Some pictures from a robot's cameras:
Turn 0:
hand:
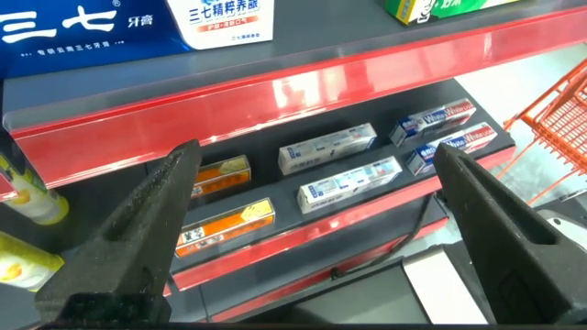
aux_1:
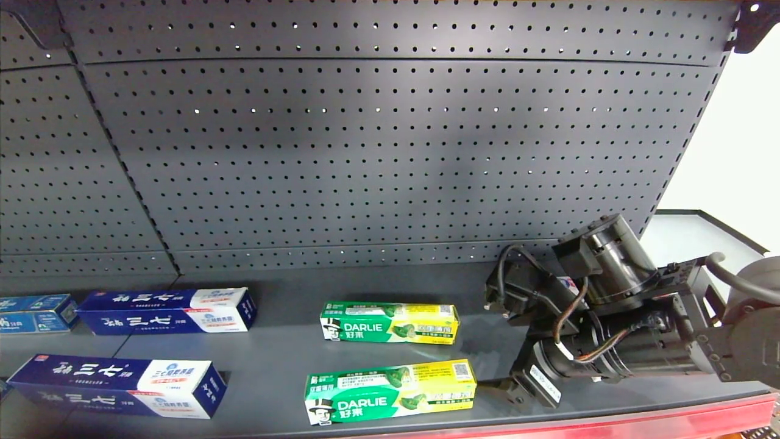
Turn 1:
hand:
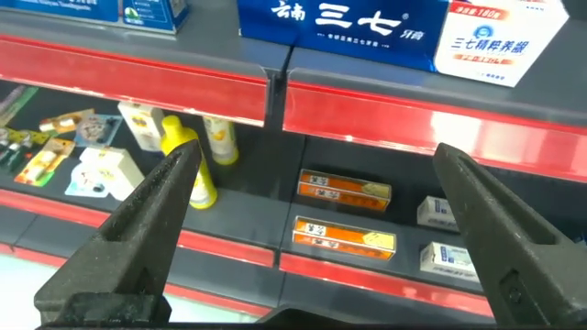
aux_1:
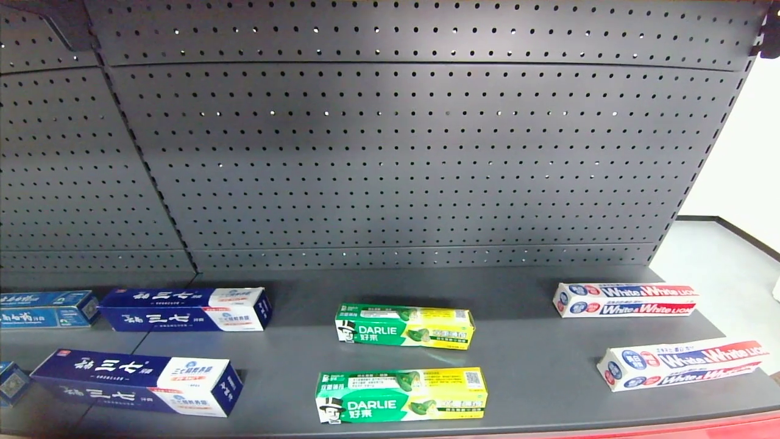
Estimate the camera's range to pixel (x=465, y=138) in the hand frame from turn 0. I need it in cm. 70.3 centimeters
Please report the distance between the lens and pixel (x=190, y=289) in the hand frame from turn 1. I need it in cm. 90.5 centimeters
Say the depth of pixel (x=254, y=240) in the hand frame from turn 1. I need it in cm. 58.8 centimeters
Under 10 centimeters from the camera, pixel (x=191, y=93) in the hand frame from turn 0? No
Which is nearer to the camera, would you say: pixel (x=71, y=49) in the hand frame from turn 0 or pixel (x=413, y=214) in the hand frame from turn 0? Pixel (x=71, y=49) in the hand frame from turn 0
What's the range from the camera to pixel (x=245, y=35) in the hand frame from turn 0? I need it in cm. 21.4 centimeters
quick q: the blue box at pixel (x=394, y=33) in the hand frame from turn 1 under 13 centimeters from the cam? No
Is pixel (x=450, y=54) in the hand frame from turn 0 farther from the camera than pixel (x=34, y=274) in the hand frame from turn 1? No
